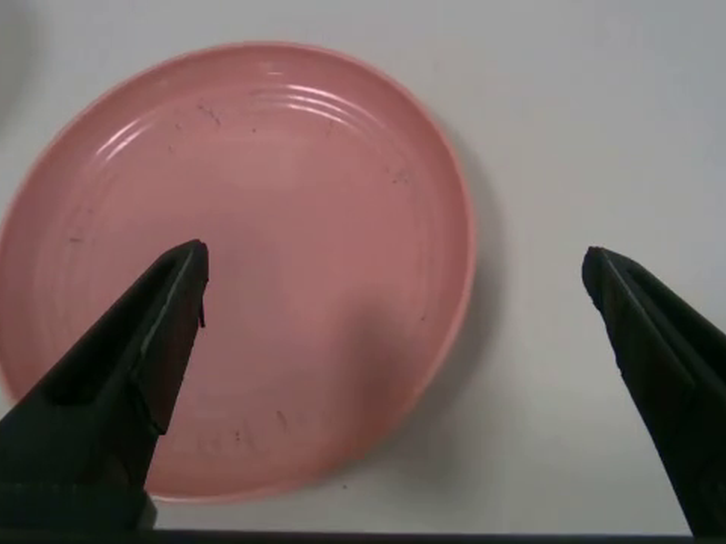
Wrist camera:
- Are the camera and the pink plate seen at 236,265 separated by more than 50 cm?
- Nope
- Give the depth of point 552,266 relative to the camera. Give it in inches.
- About 7.4 in from the camera.
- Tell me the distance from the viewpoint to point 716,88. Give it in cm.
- I'd say 21.9 cm.
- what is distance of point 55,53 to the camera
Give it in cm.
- Around 25.6 cm.
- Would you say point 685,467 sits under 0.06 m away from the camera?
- Nope
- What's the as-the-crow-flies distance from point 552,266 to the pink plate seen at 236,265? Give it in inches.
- It's about 4.8 in.
